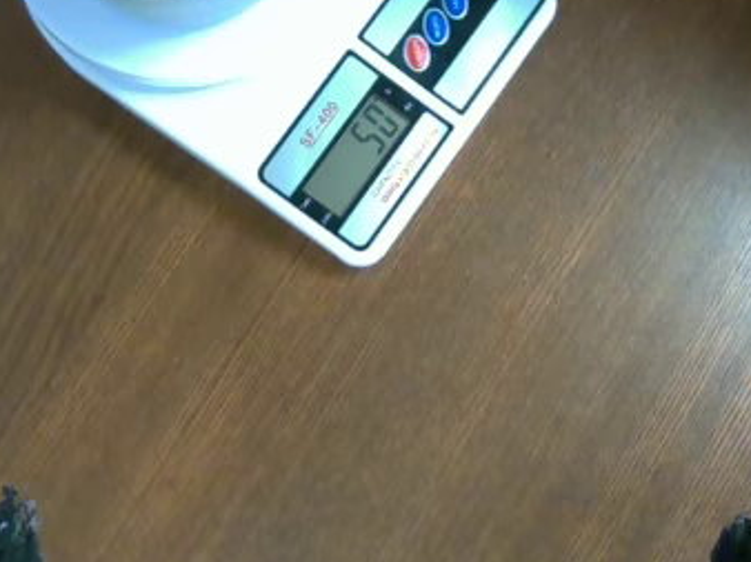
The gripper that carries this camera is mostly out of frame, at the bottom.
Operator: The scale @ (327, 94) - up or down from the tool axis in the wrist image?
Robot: up
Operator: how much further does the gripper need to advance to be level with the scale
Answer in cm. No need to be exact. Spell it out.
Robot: twenty-four centimetres
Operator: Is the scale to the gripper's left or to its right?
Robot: left
